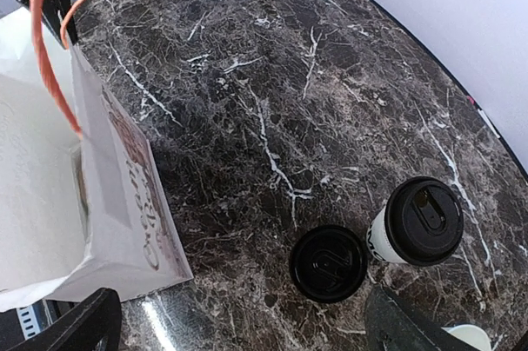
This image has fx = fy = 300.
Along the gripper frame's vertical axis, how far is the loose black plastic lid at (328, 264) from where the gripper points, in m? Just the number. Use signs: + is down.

+0.162

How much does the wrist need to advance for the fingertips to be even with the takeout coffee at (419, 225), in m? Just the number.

0.123

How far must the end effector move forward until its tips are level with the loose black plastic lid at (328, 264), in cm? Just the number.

17.4

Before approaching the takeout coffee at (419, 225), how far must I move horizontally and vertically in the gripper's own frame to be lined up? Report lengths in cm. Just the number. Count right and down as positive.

[+16.1, +6.9]

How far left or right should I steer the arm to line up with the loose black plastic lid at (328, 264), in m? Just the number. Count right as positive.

+0.099

